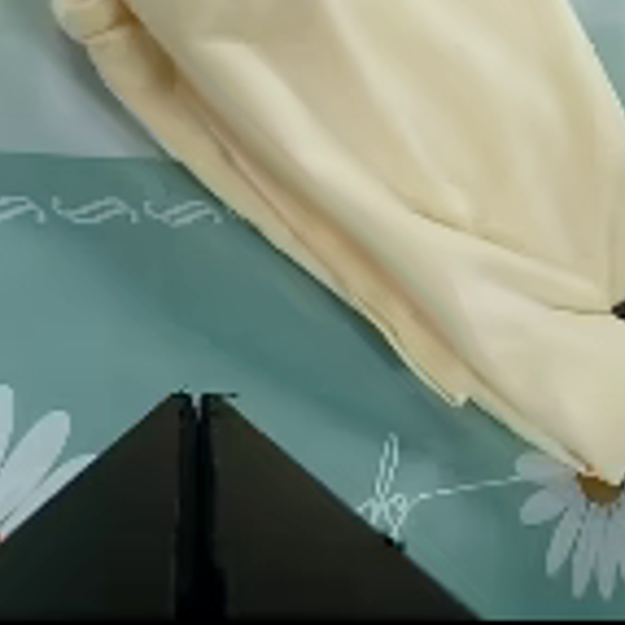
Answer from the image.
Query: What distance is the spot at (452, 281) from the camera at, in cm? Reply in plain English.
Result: Approximately 38.9 centimeters.
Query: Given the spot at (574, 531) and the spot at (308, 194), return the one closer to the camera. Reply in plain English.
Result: That would be the spot at (308, 194).
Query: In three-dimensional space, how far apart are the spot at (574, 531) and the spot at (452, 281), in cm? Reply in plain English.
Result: My estimate is 16.0 centimeters.
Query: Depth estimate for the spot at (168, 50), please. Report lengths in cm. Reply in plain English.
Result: It's about 34.7 centimeters away.
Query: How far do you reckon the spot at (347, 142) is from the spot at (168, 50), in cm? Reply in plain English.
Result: That's roughly 7.2 centimeters.
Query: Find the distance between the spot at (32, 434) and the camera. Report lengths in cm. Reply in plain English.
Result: It's about 33.0 centimeters away.
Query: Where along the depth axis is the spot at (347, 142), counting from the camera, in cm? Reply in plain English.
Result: Around 37.5 centimeters.
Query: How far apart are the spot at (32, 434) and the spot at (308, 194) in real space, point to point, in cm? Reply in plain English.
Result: Roughly 12.7 centimeters in a straight line.
